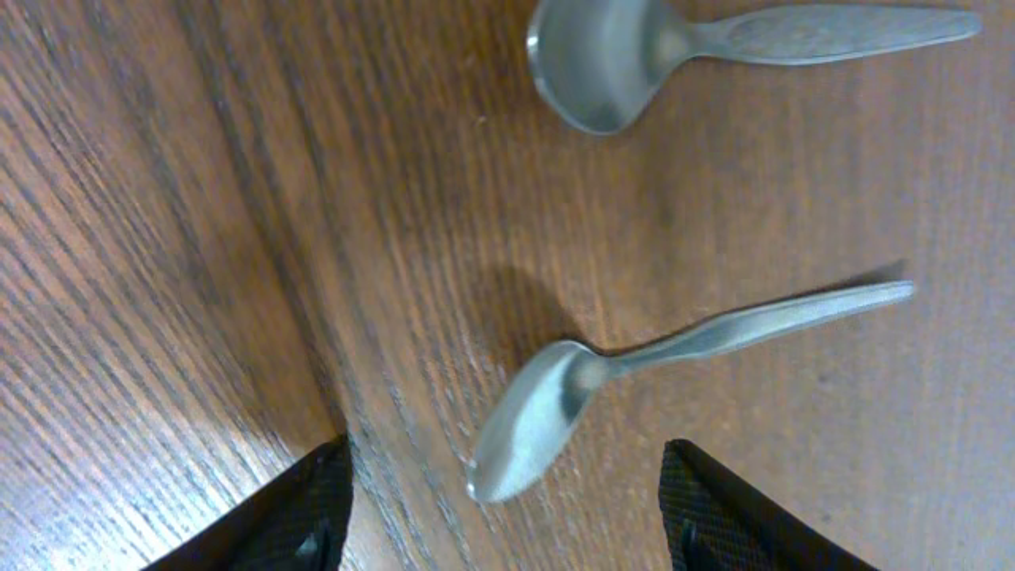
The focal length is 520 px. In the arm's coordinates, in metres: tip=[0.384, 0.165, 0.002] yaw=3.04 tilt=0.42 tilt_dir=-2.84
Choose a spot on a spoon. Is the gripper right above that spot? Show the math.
Spoon: at (559, 381)
Going straight down, the gripper lands at: (478, 427)
Gap right in the image ~ 0.018 m
Gap up in the image ~ 0.008 m
Image right, in the arm's axes = (cos(yaw), sin(yaw)) = (cos(3.04), sin(3.04)) = (-0.995, 0.101)
Image up, in the arm's axes = (-sin(yaw), cos(yaw)) = (-0.101, -0.995)
Move = gap right * image right + gap up * image up = 0.018 * (-0.995, 0.101) + 0.008 * (-0.101, -0.995) = (-0.019, -0.006) m
Goal = tip + move = (0.384, 0.165) + (-0.019, -0.006) = (0.365, 0.159) m
Distance to move = sqrt((-0.019)**2 + (-0.006)**2) = 0.01992 m
Lined up (within 0.02 m)? 0.01992 < 0.02, so yes
